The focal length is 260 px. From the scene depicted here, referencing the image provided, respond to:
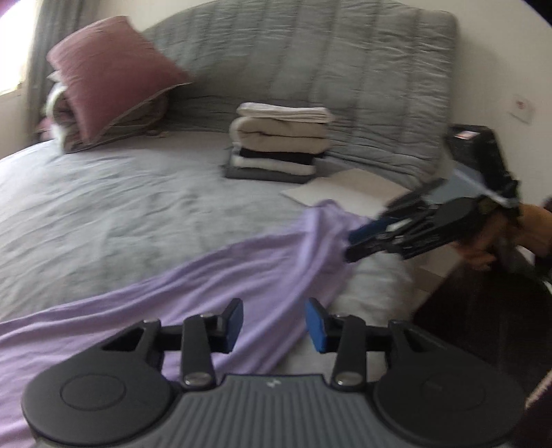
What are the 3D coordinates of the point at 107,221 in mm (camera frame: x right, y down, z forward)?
(-251, -32, 330)

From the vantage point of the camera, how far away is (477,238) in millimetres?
199

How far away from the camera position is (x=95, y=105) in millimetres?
601

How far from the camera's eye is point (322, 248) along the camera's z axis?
31.9 centimetres

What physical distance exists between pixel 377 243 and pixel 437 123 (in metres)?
0.583

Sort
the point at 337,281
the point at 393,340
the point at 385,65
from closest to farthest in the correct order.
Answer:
the point at 393,340, the point at 337,281, the point at 385,65

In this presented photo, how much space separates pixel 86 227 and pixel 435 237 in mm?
437

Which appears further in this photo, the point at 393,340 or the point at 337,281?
the point at 337,281

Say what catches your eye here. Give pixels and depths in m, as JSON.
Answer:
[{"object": "flat cream board", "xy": [345, 196], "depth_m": 0.474}, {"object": "mauve pillow", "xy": [110, 76], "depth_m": 0.587}, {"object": "lilac garment", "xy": [214, 286], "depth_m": 0.241}, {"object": "grey bed", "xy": [104, 214], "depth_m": 0.350}, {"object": "dark box", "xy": [473, 145], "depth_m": 0.158}, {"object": "grey quilted headboard", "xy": [328, 69], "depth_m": 0.651}]

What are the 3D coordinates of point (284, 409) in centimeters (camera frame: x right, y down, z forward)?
(0.2, 3.7, 4.9)

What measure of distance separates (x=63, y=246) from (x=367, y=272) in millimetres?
402

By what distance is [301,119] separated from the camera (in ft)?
1.490

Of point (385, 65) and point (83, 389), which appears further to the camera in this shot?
point (385, 65)

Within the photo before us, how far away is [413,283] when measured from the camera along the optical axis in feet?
1.023

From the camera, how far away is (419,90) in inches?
21.70

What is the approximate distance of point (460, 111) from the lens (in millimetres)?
528

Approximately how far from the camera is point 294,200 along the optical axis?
44.4 cm

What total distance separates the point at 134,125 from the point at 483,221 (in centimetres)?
110.5
